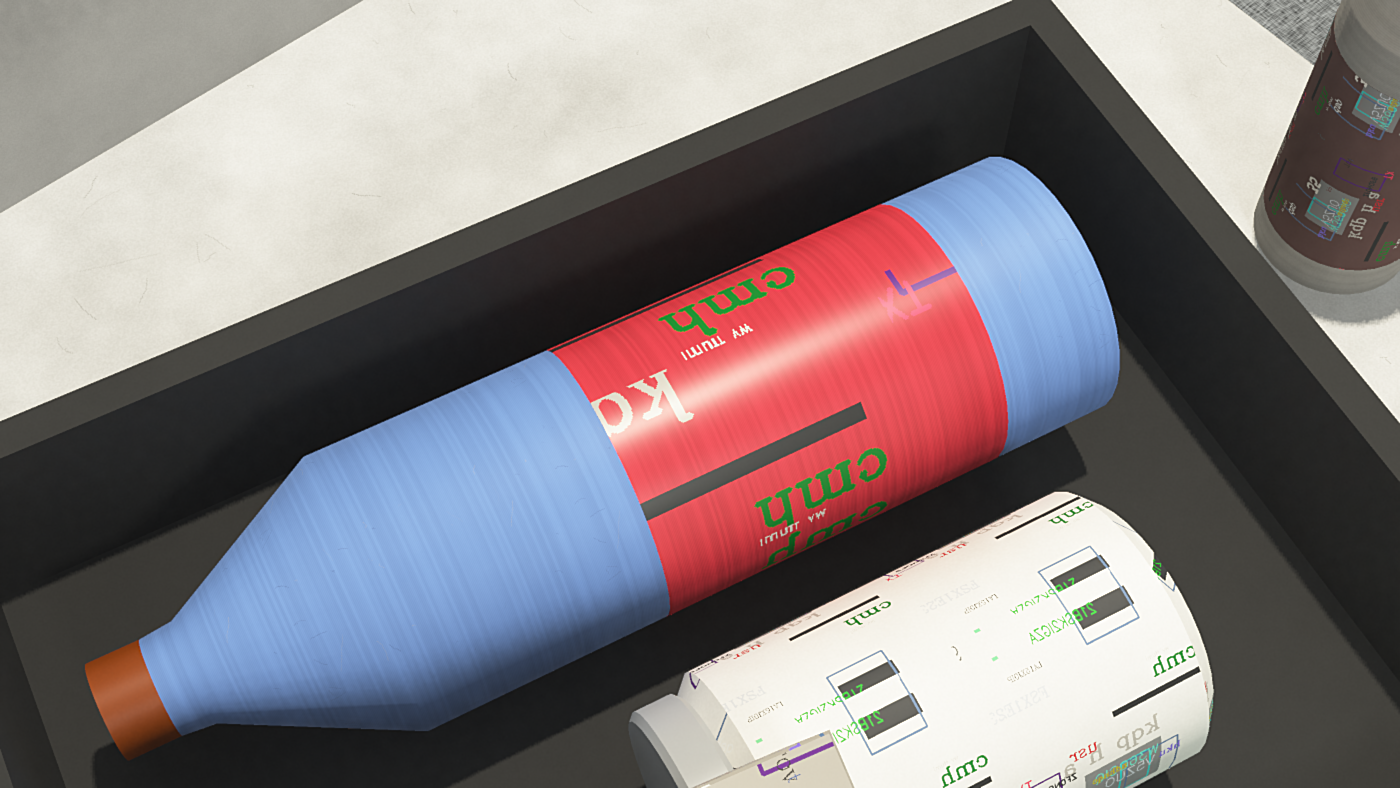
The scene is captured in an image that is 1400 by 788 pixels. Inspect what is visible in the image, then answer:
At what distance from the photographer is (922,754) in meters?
0.475

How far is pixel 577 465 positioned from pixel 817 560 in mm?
112

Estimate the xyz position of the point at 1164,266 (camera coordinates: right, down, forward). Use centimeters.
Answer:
(15.0, -4.1, 59.6)

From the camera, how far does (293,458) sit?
23.84 inches

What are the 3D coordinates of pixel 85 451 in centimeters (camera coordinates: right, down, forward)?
(-18.3, 1.7, 54.9)

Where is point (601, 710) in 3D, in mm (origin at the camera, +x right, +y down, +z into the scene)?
(-30, 97, 567)

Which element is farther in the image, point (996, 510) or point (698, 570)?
point (996, 510)

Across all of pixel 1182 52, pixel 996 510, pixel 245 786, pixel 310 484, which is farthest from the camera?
pixel 1182 52

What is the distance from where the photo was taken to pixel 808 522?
0.541 m

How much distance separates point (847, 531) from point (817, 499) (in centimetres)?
6.4

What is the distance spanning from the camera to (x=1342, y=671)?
57.1cm

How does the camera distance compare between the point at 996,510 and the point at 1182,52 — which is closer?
the point at 996,510

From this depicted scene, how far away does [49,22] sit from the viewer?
62.4 cm

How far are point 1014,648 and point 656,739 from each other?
97 mm

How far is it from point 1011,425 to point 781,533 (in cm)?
7.9

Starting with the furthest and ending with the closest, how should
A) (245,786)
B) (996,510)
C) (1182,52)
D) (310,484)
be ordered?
(1182,52), (996,510), (245,786), (310,484)

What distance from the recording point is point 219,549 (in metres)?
0.596

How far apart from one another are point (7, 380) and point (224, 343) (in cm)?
12.6

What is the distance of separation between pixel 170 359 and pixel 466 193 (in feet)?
0.512

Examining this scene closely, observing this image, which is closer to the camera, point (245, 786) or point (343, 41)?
point (245, 786)

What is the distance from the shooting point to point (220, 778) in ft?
1.829

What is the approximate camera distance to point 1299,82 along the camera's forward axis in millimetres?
694

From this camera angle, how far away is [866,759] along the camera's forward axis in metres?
0.473
